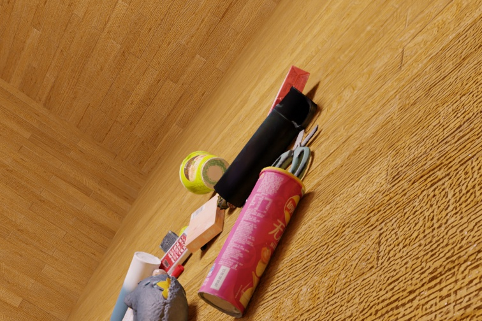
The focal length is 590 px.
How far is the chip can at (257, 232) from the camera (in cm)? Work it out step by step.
Edge pixels: (288, 171), (216, 309)
Real span parallel to the image plane ~ 21.9 cm
Apparent span = sqrt((288 - 216)**2 + (309 - 171)**2) = 156 px
Distance from the camera = focal length * real span / apparent span = 590 * 21.9 / 156 = 82.8 cm
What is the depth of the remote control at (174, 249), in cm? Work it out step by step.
Edge pixels: (171, 231), (169, 273)
Real span parallel to the image plane ~ 9.5 cm
Apparent span = sqrt((171 - 169)**2 + (273 - 231)**2) = 42 px
Distance from the camera = focal length * real span / apparent span = 590 * 9.5 / 42 = 133.5 cm
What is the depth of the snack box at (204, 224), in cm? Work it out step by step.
Edge pixels: (185, 242), (224, 210)
Real span parallel to the image plane ~ 10.8 cm
Apparent span = sqrt((224 - 185)**2 + (242 - 210)**2) = 50 px
Distance from the camera = focal length * real span / apparent span = 590 * 10.8 / 50 = 127.4 cm
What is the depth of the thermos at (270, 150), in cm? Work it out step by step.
Edge pixels: (307, 96), (219, 206)
Real span parallel to the image plane ~ 26.5 cm
Apparent span = sqrt((307 - 219)**2 + (206 - 96)**2) = 141 px
Distance from the camera = focal length * real span / apparent span = 590 * 26.5 / 141 = 110.9 cm
